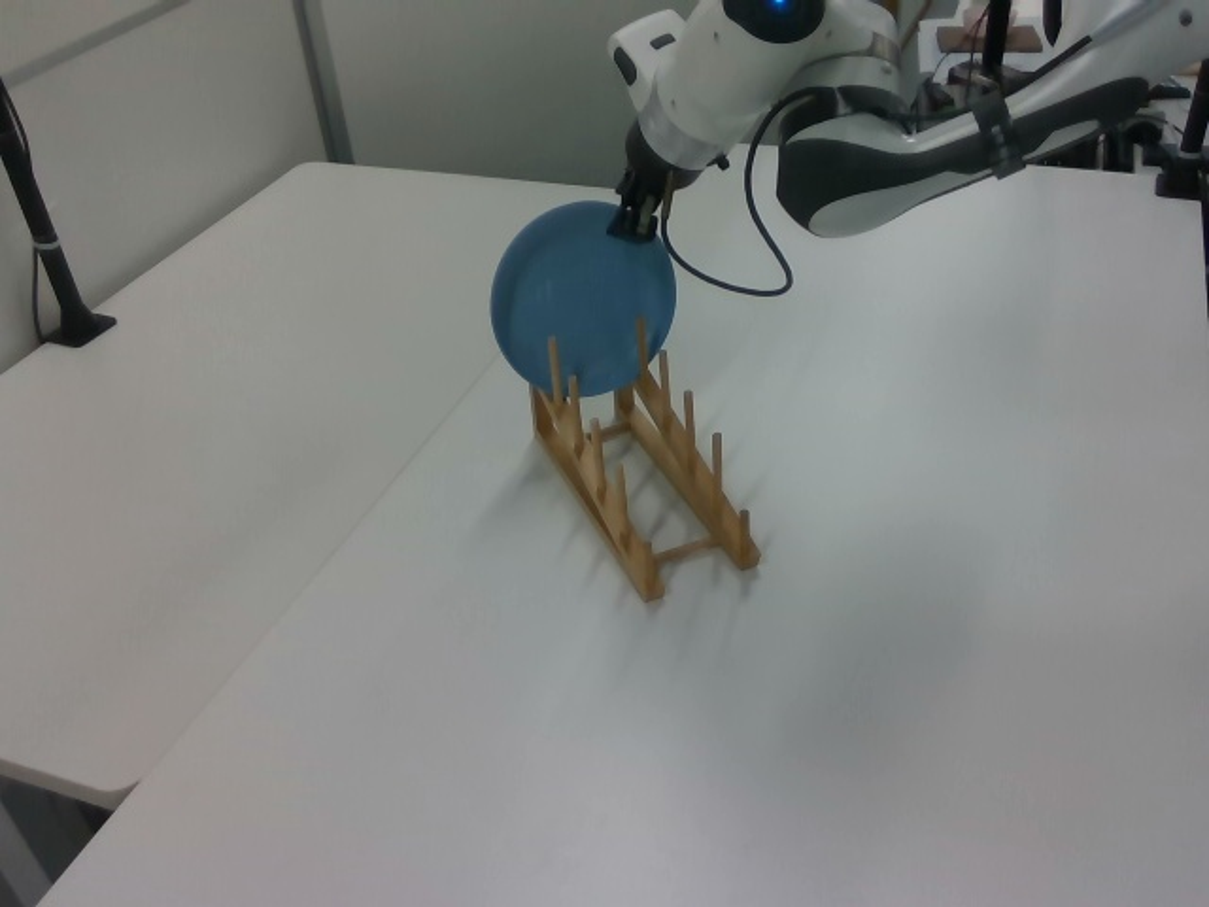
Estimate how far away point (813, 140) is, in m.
0.84
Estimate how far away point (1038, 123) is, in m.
0.79
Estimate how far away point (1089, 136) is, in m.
0.82
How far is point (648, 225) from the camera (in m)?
1.03
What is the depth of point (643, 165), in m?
0.99
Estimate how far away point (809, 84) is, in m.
0.86
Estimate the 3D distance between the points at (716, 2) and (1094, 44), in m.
0.26
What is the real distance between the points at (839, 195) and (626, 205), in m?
0.28
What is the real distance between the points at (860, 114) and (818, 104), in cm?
3.2
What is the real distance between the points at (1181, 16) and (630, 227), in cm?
45.6
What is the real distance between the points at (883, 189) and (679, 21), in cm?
24.5
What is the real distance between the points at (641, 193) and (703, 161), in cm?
9.0
